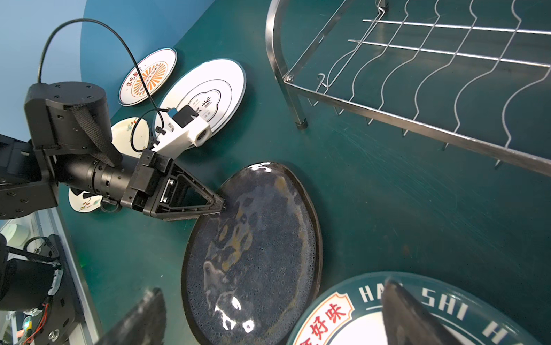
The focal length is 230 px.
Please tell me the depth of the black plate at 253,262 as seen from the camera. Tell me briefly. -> Seen from the camera, the black plate at 253,262 lies at a depth of 27.2 centimetres.
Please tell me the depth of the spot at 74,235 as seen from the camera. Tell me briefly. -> Seen from the camera, the spot at 74,235 lies at a depth of 41.8 centimetres.
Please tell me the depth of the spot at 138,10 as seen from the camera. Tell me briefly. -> Seen from the camera, the spot at 138,10 lies at a depth of 56.2 centimetres.
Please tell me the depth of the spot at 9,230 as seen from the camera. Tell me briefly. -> Seen from the camera, the spot at 9,230 lies at a depth of 45.1 centimetres.
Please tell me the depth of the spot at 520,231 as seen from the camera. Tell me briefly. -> Seen from the camera, the spot at 520,231 lies at a depth of 20.3 centimetres.
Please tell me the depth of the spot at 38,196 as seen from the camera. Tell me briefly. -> Seen from the camera, the spot at 38,196 lies at a depth of 25.1 centimetres.
